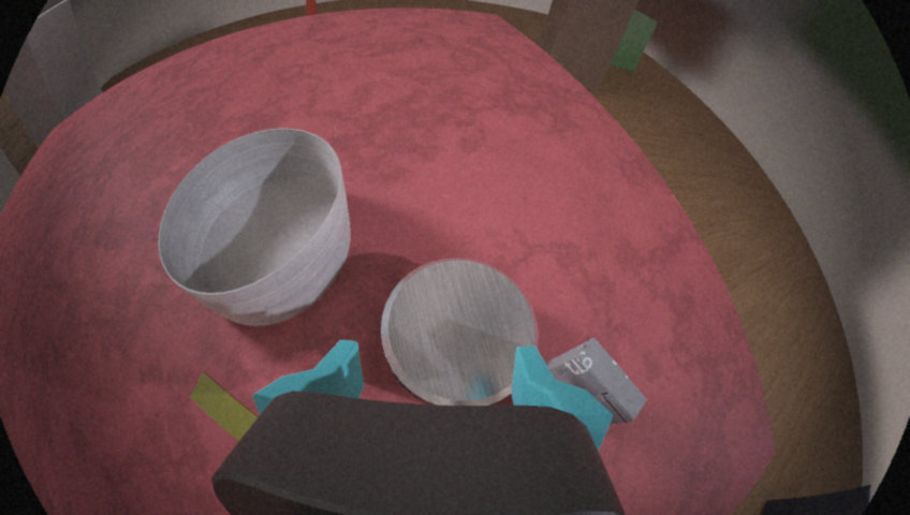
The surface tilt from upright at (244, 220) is 90°.
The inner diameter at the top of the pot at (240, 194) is 13.2 centimeters.
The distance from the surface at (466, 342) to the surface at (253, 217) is 19.0 centimeters.
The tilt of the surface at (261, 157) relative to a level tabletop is 88°.
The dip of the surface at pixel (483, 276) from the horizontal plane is 0°.
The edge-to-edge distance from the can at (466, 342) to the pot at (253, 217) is 4.4 centimeters.
